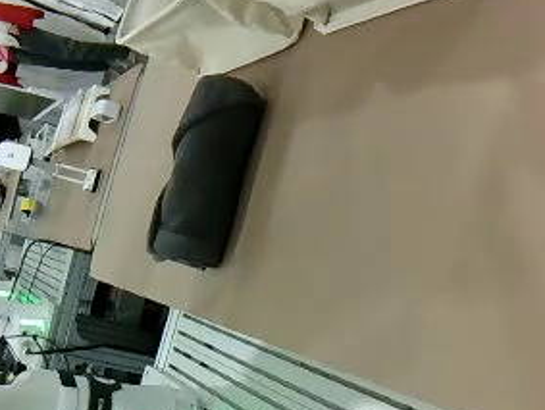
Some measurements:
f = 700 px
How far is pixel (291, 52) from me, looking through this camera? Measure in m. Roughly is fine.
About 0.76 metres.

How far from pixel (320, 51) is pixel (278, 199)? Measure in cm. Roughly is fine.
About 16 centimetres.

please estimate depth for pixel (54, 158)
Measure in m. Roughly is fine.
About 2.61 metres.

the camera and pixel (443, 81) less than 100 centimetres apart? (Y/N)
Y.

